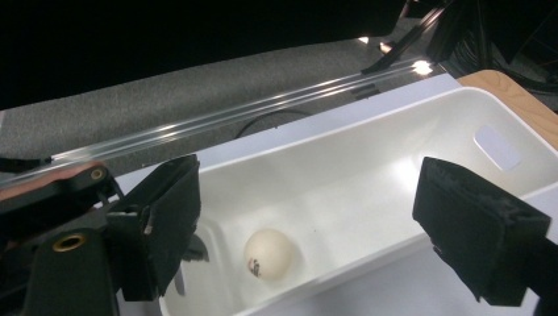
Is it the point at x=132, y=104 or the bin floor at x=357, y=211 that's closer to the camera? the bin floor at x=357, y=211
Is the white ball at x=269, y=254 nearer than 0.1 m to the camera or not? no
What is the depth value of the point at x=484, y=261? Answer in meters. roughly 0.067 m
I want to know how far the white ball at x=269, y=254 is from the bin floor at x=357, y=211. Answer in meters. roughly 0.097 m
